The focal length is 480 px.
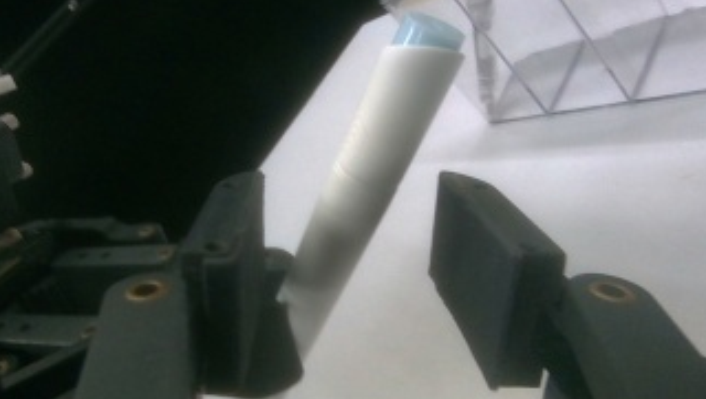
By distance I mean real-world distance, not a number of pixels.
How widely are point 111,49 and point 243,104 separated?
372 mm

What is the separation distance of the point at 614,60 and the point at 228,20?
4.098 ft

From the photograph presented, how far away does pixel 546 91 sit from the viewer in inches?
9.82

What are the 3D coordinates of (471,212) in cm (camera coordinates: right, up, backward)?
(2.0, -0.2, -8.6)

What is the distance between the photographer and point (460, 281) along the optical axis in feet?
0.302

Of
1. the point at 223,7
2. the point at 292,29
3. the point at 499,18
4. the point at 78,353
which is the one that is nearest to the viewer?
the point at 78,353

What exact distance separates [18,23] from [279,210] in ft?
3.368

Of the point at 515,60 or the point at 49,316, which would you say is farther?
the point at 515,60

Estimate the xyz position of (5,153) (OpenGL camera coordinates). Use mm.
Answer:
(-119, 16, -152)

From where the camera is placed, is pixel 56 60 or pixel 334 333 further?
pixel 56 60

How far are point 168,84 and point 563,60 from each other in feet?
3.877

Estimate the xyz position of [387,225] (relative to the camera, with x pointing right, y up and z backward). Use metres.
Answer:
(0.020, -0.016, -0.304)

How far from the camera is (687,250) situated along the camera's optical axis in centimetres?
17.5

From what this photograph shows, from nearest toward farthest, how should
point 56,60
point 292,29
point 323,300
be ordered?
point 323,300 → point 56,60 → point 292,29

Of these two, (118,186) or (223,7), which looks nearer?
(118,186)

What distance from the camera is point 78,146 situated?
1.122 metres

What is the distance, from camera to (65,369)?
59 millimetres

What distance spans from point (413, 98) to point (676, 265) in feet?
0.441

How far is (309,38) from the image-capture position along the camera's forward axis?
1.413m

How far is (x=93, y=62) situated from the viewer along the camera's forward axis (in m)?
1.121

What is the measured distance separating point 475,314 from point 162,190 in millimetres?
1270

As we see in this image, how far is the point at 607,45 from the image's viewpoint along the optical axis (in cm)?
21.0

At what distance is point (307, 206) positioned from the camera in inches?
15.61
